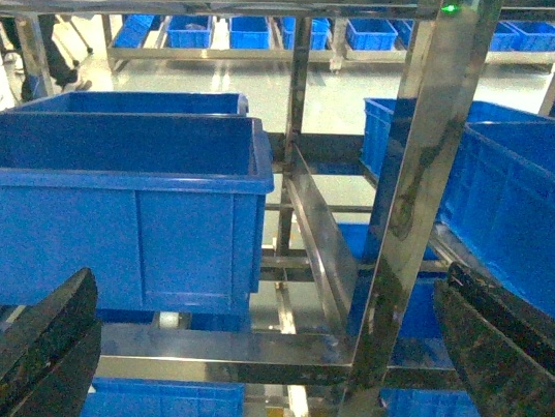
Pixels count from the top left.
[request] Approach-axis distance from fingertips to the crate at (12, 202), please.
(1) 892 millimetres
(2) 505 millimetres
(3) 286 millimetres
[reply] 3
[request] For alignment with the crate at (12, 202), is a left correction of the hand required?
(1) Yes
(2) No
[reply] 1
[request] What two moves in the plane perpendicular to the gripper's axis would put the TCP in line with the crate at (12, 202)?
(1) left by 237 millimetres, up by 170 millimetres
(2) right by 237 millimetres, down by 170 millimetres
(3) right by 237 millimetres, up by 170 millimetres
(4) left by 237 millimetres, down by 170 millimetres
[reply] 4
